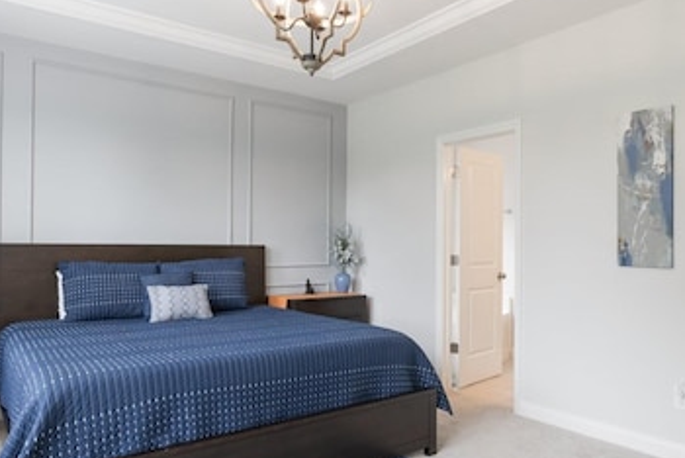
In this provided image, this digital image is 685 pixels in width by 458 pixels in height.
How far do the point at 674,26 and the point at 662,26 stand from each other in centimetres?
7

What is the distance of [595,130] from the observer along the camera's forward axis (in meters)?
3.39

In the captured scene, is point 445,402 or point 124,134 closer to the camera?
point 445,402

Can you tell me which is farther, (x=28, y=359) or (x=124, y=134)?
(x=124, y=134)

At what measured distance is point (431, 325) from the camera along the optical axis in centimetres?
453

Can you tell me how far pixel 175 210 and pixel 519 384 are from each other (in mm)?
2919

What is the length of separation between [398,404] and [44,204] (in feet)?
9.25

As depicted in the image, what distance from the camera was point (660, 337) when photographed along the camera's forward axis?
3.04m

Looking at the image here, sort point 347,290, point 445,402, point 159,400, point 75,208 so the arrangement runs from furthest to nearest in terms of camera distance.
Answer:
point 347,290
point 75,208
point 445,402
point 159,400

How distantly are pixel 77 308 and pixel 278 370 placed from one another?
1815 mm

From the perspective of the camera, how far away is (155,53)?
4.20m

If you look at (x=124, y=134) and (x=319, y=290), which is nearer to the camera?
(x=124, y=134)

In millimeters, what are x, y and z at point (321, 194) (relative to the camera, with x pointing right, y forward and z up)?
(-183, 5392, 318)

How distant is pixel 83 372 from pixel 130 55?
282 centimetres

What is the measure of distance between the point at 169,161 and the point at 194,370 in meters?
2.55

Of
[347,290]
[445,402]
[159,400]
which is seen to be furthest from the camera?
[347,290]

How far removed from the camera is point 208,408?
7.71 ft

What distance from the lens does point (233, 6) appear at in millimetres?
3591

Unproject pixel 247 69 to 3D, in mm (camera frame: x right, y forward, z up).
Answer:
(-735, 4508, 1246)

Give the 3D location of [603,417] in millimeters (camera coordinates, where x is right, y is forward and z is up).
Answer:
(1591, 3303, -1149)

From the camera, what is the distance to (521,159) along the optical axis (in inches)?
150

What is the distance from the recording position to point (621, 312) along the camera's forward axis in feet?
10.6

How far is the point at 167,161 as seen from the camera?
14.8 ft
